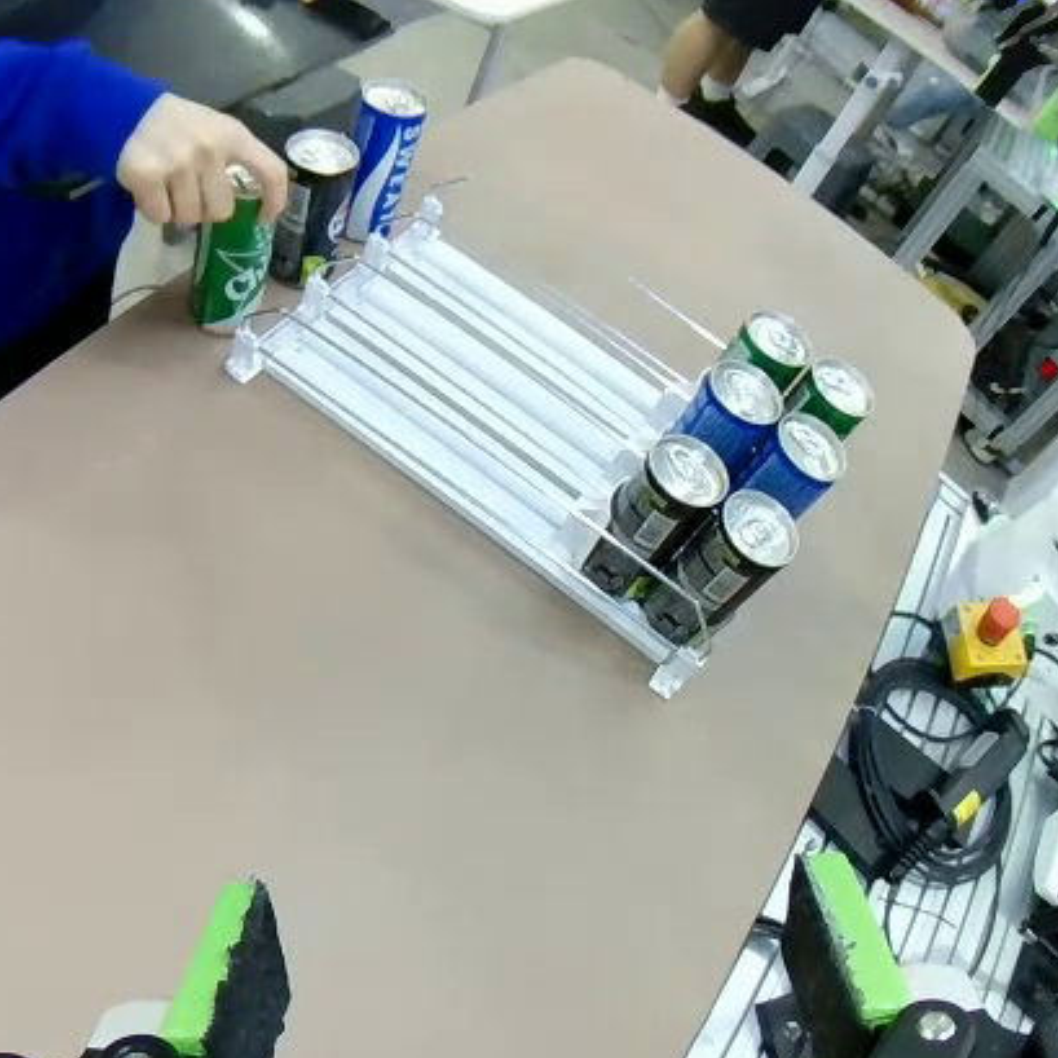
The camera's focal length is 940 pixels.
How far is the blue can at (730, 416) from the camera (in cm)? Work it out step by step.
Actual size ~ 5.3 cm
Opposite edges: (696, 391), (765, 441)
Size in the image = sqrt((765 - 696)**2 + (441 - 391)**2) = 85 px
Distance = focal length * actual size / size in the image = 940 * 5.3 / 85 = 58.6 cm
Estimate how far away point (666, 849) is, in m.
0.560
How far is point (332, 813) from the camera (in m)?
0.511
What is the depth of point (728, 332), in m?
0.802
